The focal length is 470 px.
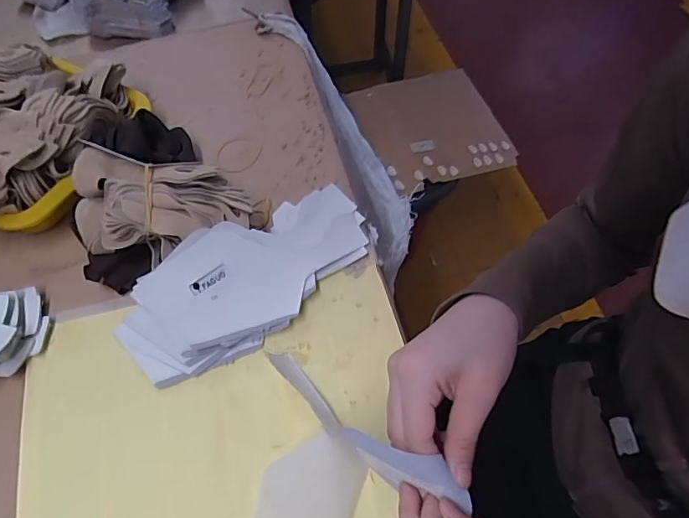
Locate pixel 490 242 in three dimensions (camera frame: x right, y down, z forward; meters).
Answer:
(0.441, -0.049, 1.425)

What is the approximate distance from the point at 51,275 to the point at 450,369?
374 millimetres

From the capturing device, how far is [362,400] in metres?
0.379

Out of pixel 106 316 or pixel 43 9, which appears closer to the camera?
pixel 106 316

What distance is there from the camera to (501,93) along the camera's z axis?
169.1 centimetres

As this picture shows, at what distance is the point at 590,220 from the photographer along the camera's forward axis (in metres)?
0.411

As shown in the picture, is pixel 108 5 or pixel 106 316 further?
pixel 108 5

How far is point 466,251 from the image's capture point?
141.0cm

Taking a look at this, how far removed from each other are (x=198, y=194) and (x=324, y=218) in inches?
4.62

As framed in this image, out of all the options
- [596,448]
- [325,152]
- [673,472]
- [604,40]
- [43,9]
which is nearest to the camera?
[673,472]

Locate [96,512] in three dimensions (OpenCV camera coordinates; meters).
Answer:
(-0.181, 0.185, 0.337)

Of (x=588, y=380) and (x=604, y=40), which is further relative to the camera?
(x=604, y=40)

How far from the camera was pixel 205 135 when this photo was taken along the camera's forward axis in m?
0.516

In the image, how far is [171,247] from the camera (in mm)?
399

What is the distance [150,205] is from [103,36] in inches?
16.74

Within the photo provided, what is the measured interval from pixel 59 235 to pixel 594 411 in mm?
532

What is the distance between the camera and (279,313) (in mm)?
400

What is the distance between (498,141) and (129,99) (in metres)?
0.774

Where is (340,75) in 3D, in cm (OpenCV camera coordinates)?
(-1.4, -60.1, 154.4)

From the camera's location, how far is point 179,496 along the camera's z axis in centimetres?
34.5

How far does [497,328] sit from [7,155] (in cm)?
42.3

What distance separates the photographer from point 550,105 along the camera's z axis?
1.693m

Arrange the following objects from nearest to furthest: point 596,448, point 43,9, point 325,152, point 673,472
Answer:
point 673,472 → point 596,448 → point 325,152 → point 43,9
